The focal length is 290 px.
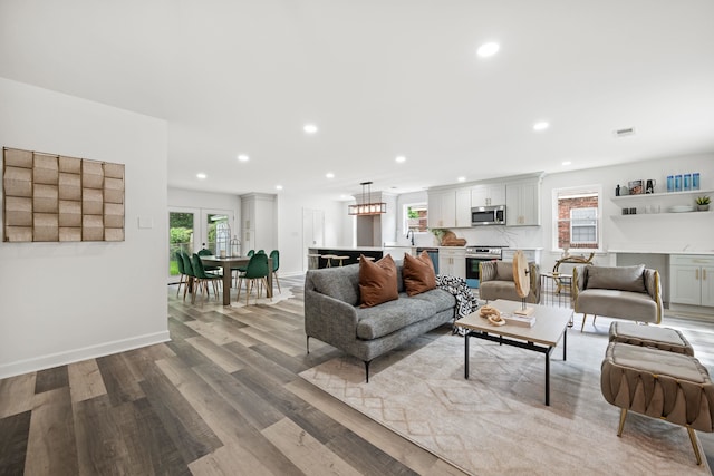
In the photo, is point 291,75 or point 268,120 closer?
point 291,75

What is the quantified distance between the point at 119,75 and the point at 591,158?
665 centimetres

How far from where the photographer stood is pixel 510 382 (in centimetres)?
240

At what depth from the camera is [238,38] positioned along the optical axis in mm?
2041

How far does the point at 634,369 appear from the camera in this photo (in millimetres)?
1712

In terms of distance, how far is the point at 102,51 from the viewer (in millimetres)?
2195

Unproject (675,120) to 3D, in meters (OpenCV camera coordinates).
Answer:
(3.73, -1.37, 3.44)

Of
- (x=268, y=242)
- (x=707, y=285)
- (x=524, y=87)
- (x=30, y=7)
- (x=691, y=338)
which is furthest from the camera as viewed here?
(x=268, y=242)

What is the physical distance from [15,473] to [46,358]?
5.35ft

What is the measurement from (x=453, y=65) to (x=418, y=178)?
14.9 feet

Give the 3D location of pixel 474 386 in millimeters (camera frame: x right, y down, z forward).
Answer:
(943, 1188, 2348)

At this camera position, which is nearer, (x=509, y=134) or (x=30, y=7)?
(x=30, y=7)

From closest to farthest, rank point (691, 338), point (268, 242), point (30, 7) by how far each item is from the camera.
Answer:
point (30, 7) → point (691, 338) → point (268, 242)

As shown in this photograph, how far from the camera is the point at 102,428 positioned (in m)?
1.85

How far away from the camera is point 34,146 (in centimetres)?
266

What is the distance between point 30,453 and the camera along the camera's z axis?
1639 mm

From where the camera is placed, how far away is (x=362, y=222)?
9398 mm

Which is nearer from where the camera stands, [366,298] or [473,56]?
[473,56]

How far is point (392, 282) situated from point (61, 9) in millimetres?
3205

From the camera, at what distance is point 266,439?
1.74 meters

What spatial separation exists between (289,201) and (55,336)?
6.96 metres

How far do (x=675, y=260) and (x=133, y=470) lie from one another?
692 cm

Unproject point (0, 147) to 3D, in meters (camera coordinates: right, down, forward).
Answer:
(-3.07, -0.78, 2.53)
